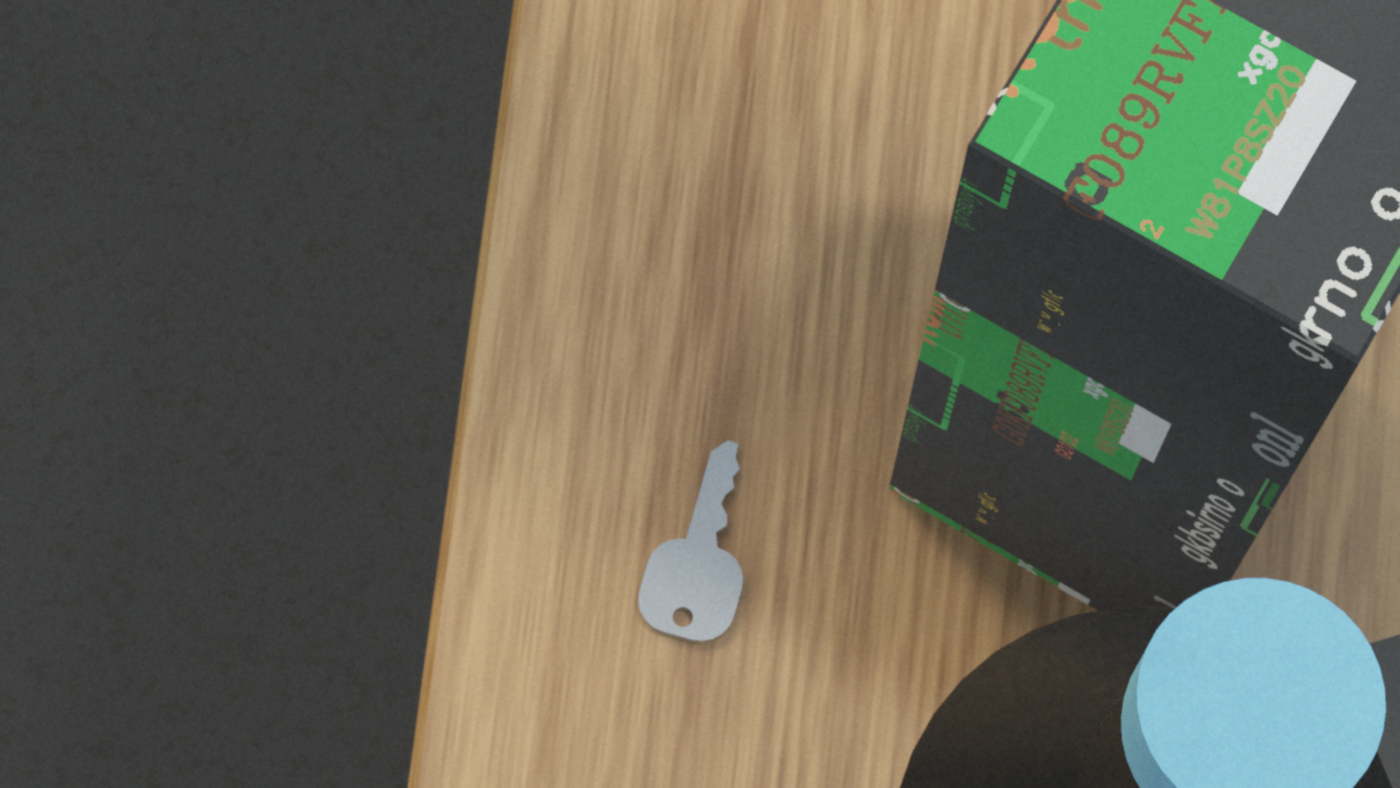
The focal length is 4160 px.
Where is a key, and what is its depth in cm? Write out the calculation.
Position in the image: (697, 565)
Edge pixels: (677, 638), (732, 442)
Size in the image = √((732 - 677)² + (638 - 442)²) = 204 px
Real size ≈ 4.1 cm
Depth = focal length × real size / size in the image = 4160 × 4.1 / 204 = 83.6 cm
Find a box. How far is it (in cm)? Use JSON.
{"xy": [1157, 285], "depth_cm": 63.0}
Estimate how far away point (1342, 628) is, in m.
0.504
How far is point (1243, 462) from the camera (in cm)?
68.2
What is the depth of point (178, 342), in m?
1.490
